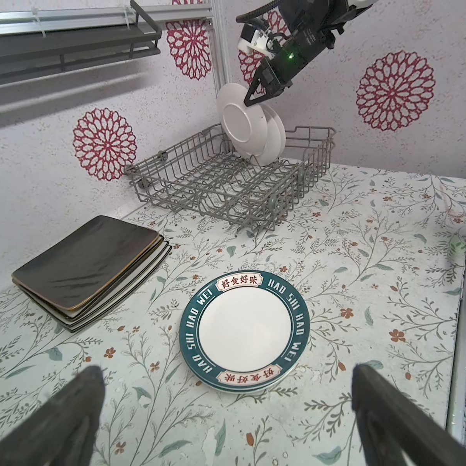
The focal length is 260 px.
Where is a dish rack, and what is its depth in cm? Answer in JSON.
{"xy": [197, 177], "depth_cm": 82.2}
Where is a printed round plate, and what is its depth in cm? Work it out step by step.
Position in the image: (246, 317)
Edge pixels: (180, 331), (308, 331)
Size in pixels = 308 − 180 = 128 px
Physical size ≈ 17.6 cm
Distance from the camera = focal length × physical size ÷ size in pixels = 260 × 17.6 ÷ 128 = 35.8 cm
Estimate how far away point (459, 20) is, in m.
0.530
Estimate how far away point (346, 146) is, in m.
0.787
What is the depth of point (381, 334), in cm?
34.5
